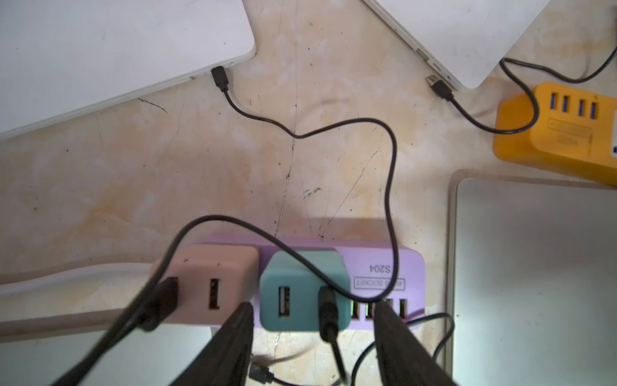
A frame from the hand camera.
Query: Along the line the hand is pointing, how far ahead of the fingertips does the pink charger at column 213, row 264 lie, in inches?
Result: The gripper's remaining advance to be level with the pink charger at column 213, row 264 is 0.3 inches.
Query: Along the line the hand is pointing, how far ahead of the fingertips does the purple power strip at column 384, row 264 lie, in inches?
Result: The gripper's remaining advance to be level with the purple power strip at column 384, row 264 is 1.7 inches.
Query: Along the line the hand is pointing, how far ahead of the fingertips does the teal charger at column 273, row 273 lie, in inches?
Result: The gripper's remaining advance to be level with the teal charger at column 273, row 273 is 0.2 inches.
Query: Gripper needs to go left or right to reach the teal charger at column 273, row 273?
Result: Aligning the TCP with the teal charger at column 273, row 273 requires a shift to the left.
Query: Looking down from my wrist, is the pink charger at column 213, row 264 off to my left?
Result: Yes
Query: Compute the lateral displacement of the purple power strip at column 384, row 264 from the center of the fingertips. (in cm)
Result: In the left-right direction, the purple power strip at column 384, row 264 is displaced from the claw by 4.8 centimeters to the right.
